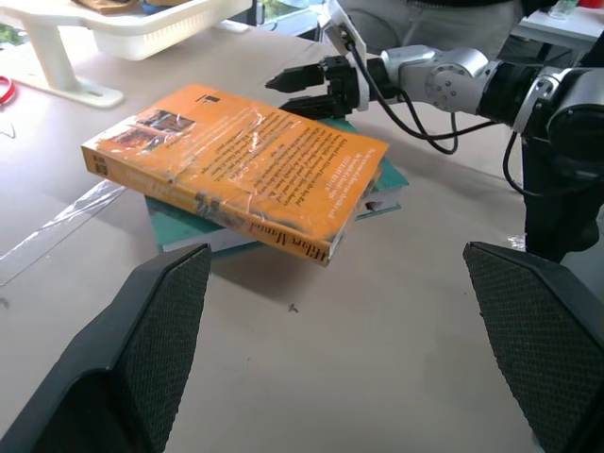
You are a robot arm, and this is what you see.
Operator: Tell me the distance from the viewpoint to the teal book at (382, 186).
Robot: 13.9 inches
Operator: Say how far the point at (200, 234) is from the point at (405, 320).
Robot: 6.7 inches
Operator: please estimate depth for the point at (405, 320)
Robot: 11.1 inches
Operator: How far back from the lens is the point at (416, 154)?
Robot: 17.8 inches
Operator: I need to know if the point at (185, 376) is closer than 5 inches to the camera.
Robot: yep
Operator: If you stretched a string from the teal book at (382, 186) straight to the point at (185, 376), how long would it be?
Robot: 11.8 inches
